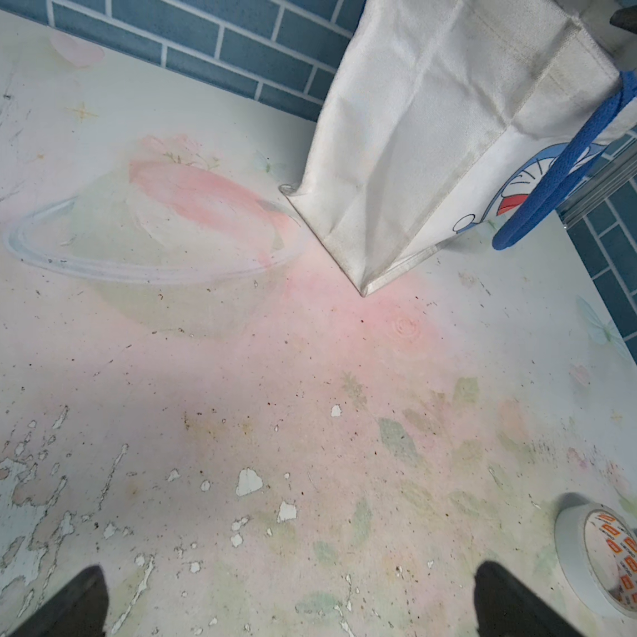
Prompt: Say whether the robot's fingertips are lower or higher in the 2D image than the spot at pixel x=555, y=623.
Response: Higher

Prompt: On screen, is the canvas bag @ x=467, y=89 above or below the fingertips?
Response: Above

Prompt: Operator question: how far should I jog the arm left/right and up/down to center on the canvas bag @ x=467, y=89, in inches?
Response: Right 5.2 inches, up 5.1 inches

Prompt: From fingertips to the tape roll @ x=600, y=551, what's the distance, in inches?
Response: 17.7 inches

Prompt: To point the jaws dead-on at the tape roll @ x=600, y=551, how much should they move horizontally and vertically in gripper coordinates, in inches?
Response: Right 12.5 inches, down 9.9 inches

